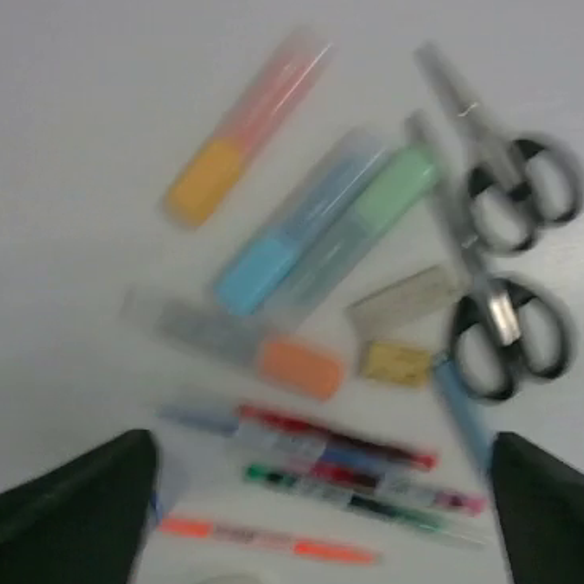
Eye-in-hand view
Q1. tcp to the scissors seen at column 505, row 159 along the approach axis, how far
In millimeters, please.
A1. I'd say 207 millimeters.

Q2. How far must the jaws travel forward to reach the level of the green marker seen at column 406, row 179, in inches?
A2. 7.4 inches along the approach axis.

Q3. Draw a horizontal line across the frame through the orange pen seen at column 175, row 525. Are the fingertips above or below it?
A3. In the frame, the fingertips are above the orange pen seen at column 175, row 525.

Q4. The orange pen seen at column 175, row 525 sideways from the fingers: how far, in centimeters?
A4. Roughly 9.0 centimeters to the left for the orange pen seen at column 175, row 525.

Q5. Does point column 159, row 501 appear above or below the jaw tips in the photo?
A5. Point column 159, row 501 appears below the jaw tips in the photo.

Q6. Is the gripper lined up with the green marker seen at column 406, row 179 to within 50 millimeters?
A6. nope

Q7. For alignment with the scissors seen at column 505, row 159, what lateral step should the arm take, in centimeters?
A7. 8.9 centimeters to the right.

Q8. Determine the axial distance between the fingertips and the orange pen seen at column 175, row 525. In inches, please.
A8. The orange pen seen at column 175, row 525: 3.0 inches.

